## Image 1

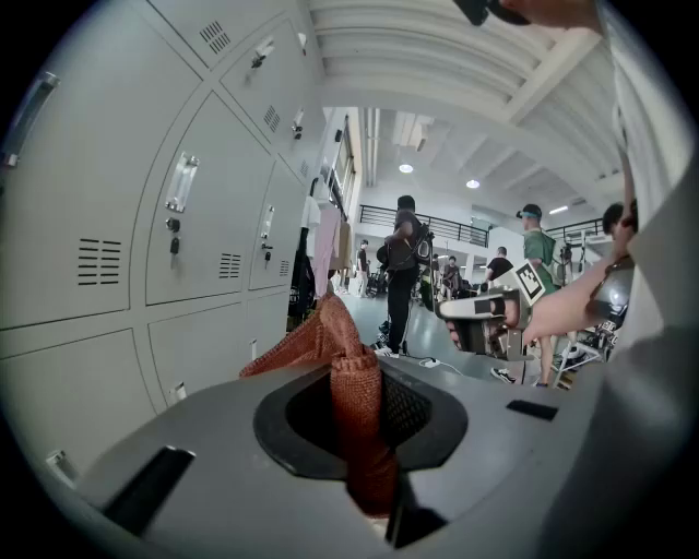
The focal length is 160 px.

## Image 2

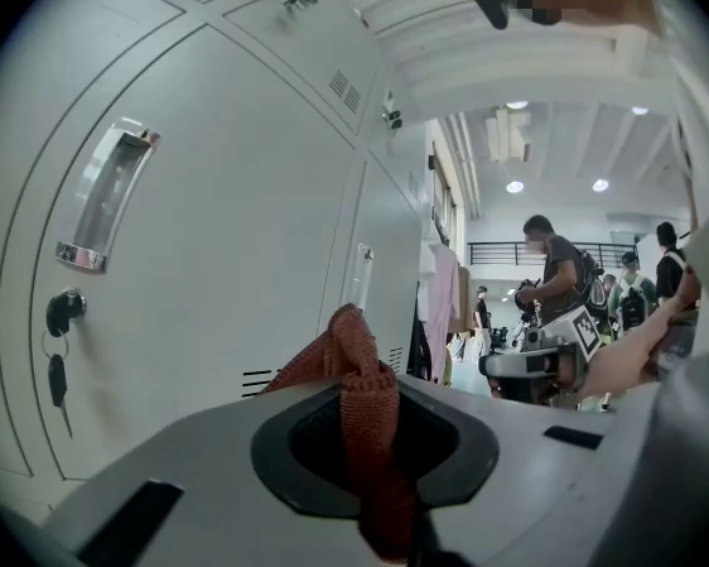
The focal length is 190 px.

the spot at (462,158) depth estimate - 3.6 m
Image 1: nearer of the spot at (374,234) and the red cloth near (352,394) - The red cloth near (352,394)
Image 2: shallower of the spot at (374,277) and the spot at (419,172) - The spot at (374,277)
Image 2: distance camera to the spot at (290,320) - 0.2 m
